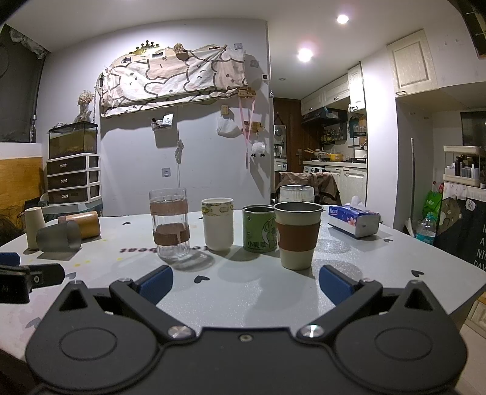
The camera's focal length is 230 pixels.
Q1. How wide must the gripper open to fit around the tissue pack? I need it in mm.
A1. 60

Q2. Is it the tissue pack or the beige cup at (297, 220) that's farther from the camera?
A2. tissue pack

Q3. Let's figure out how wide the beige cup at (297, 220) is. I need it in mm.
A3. 65

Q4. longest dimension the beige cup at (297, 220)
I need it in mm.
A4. 119

